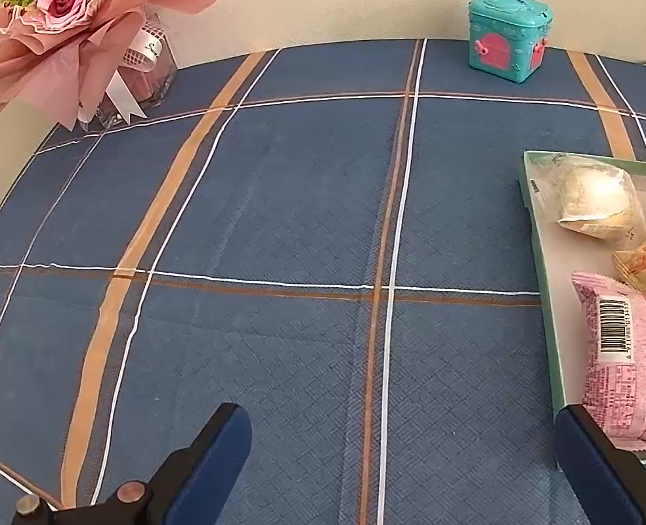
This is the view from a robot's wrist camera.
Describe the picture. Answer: A gripper reaches over a blue checked cloth with a tray of wrapped snacks on the right, a small teal container at the back and a pink wrapped bouquet at the top left.
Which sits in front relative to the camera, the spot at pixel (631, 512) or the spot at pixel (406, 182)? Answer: The spot at pixel (631, 512).
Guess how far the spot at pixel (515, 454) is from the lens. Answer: Approximately 18.6 centimetres.
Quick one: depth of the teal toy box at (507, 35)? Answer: Approximately 34.0 centimetres.
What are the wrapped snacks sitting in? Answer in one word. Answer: Tray
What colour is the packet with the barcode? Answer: The packet with the barcode is pink.
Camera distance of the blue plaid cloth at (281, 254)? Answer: Approximately 30.2 centimetres.
